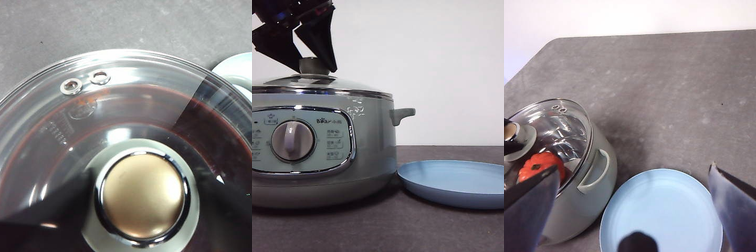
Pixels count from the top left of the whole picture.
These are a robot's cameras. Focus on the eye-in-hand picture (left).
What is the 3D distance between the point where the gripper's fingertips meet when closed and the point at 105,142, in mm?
72

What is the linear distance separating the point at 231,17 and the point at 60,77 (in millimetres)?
357

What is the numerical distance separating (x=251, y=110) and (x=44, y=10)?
0.382 metres

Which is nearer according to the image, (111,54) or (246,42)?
(111,54)

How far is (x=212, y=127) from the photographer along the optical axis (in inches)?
7.27

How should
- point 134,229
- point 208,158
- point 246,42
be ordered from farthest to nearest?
point 246,42, point 208,158, point 134,229

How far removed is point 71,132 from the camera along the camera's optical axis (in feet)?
0.645

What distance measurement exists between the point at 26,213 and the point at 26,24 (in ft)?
1.298

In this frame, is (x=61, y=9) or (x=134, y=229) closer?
(x=134, y=229)

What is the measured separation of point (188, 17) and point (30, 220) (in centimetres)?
42.4

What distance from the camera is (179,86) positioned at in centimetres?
19.6

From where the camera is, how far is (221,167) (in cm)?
18.0

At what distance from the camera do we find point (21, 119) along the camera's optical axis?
7.50 inches

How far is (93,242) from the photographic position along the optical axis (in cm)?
11.4

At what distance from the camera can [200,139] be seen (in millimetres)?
189

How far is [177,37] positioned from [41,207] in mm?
374

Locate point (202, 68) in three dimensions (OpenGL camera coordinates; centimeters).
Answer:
(6.4, 4.9, -19.7)

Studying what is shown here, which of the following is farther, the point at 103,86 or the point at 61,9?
the point at 61,9

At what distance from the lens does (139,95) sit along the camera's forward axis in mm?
198

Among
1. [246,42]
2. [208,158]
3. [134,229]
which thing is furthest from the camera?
[246,42]

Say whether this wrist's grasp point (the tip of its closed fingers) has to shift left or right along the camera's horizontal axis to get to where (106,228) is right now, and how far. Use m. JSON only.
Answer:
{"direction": "left", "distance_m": 0.019}

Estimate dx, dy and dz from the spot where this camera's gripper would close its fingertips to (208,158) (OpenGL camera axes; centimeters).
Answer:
(5.5, 0.1, -5.3)

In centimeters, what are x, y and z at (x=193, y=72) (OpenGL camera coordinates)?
(5.7, 4.5, -19.6)

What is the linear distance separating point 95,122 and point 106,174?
92mm

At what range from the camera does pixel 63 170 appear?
193 mm

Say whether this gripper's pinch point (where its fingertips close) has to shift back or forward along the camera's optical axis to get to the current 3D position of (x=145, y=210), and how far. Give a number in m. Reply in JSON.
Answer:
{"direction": "back", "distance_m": 0.028}

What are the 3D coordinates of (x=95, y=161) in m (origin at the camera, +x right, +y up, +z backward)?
(-0.016, -0.019, -0.128)
